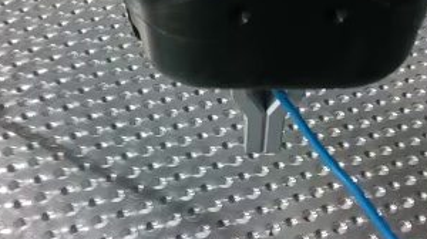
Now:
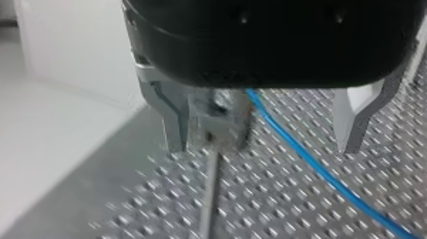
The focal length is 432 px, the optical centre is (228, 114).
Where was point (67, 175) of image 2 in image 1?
out of view
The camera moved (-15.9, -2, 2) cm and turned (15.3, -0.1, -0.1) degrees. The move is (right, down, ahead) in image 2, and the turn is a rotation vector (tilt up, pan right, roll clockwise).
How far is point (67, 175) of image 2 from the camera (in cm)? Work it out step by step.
In image 1: out of view, so can't triangulate
Depth by eye ≈ 33.4 cm
